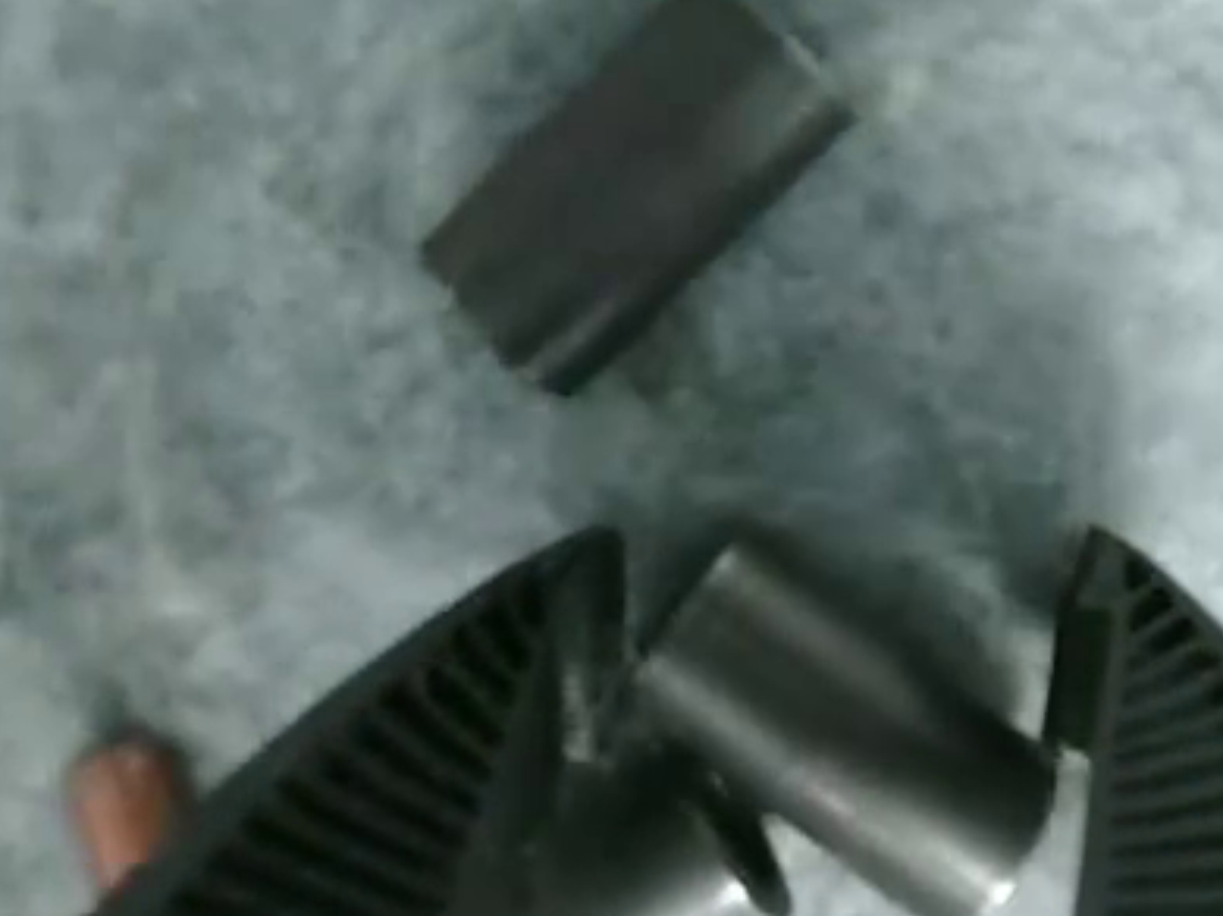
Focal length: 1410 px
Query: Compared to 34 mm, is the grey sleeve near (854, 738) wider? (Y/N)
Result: N
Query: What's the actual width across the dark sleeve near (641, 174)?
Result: roughly 16 mm
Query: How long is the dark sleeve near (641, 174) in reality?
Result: roughly 32 mm
